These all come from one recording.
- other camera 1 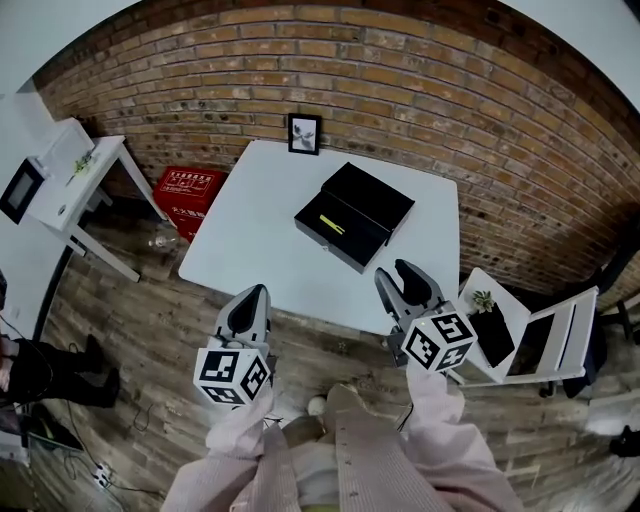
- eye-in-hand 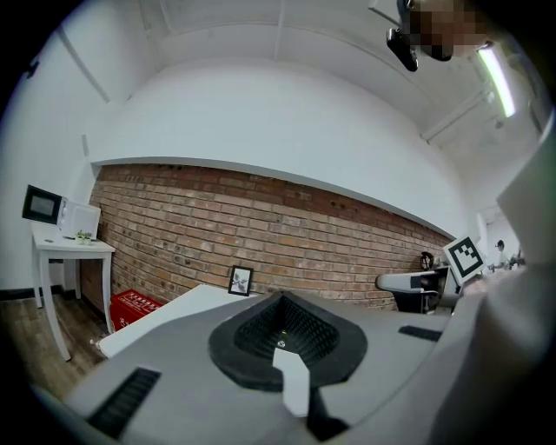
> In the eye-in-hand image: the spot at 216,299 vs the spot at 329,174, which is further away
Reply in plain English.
Looks like the spot at 329,174.
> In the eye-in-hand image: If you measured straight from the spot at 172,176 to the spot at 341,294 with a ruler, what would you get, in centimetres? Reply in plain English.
The distance is about 136.5 centimetres.
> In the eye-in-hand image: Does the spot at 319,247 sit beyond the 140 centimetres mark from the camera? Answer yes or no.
No
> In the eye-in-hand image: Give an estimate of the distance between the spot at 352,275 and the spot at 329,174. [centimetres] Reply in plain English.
Roughly 65.6 centimetres in a straight line.
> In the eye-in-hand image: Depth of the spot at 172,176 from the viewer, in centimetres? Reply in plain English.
That's 72.0 centimetres.
